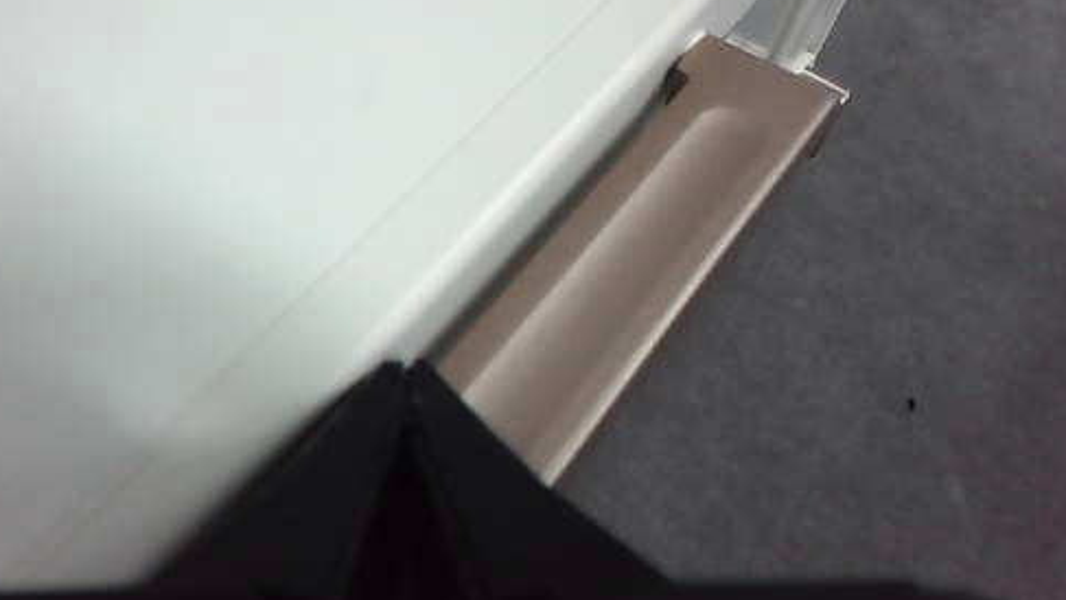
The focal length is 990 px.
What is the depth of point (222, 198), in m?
0.14
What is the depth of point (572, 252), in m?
0.16
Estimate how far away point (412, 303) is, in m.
0.14
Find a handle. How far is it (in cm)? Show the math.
Location: (640, 246)
Opposite edges: (583, 202), (696, 289)
Size in the image = sqrt((696 - 583)**2 + (289 - 202)**2) = 143 px
True size ~ 2.3 cm
Depth = focal length * true size / size in the image = 990 * 2.3 / 143 = 15.9 cm
